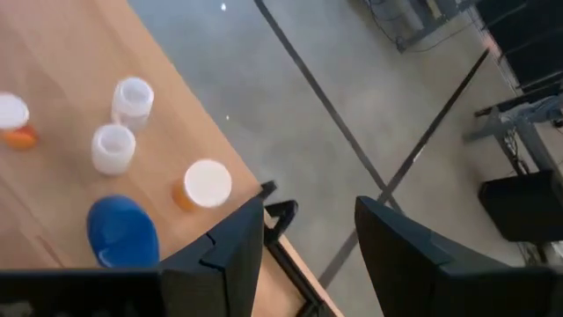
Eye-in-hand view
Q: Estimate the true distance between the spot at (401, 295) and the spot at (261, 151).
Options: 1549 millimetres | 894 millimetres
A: 1549 millimetres
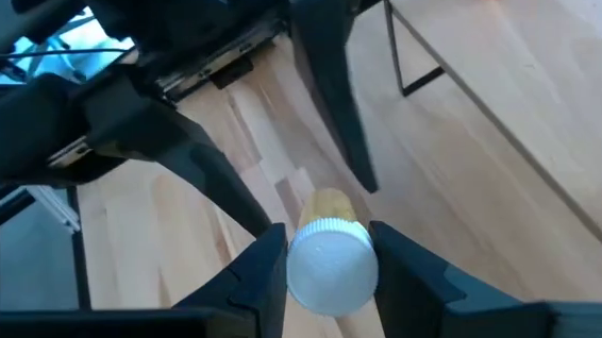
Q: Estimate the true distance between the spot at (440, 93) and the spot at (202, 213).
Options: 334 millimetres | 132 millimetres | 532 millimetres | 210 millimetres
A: 334 millimetres
